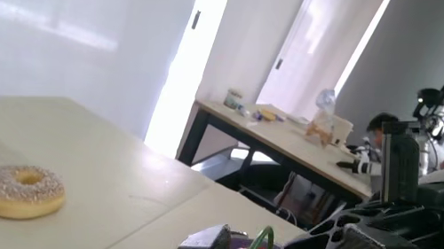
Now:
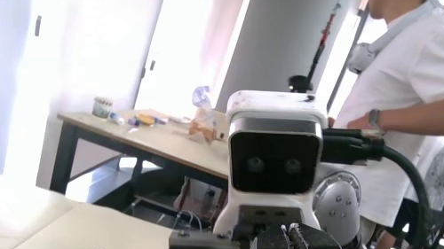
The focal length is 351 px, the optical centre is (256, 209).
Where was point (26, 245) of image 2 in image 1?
[174, 212]
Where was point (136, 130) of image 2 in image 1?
[258, 124]
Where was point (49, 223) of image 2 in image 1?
[190, 197]
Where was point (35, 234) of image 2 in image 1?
[181, 204]
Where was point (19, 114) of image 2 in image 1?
[164, 96]
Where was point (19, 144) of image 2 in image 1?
[159, 123]
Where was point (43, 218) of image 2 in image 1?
[185, 191]
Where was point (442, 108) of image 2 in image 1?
out of view
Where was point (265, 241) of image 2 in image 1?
on the gripper
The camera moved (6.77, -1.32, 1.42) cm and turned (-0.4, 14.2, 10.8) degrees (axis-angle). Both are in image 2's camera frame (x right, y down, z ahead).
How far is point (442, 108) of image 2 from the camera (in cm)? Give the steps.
Match in image 1: out of view, so can't triangulate
Depth by eye ≈ 82.0 cm
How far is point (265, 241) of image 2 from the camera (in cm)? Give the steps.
Match in image 1: it moves with the camera, so can't triangulate
Depth by eye ≈ 8.0 cm
